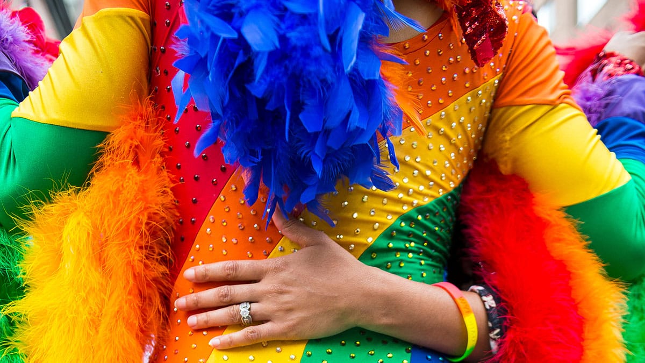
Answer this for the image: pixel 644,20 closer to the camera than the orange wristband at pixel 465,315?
Nope.
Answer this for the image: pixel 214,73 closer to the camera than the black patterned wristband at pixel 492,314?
Yep.
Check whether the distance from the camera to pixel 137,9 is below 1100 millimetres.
Yep.
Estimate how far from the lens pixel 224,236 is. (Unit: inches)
31.7 inches.
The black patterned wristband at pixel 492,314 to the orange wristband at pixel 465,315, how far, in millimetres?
34 millimetres.
